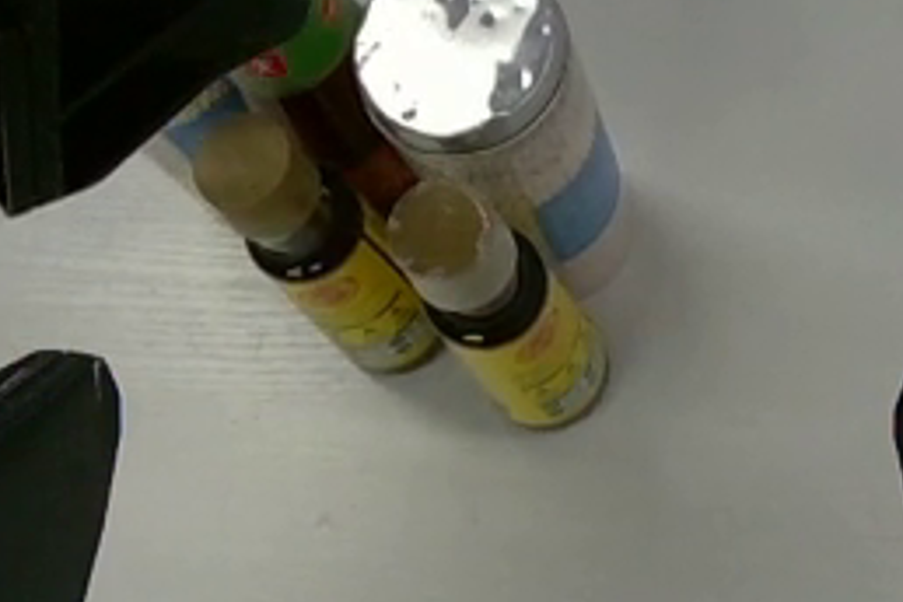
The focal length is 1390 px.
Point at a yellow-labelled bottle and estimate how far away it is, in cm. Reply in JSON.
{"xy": [295, 215], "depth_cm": 37.1}
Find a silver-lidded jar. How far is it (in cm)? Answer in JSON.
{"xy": [477, 89], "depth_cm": 35.7}
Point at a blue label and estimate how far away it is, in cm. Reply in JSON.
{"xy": [575, 215], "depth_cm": 41.5}
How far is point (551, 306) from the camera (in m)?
0.388
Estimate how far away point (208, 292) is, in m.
0.516
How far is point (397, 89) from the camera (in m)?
0.363
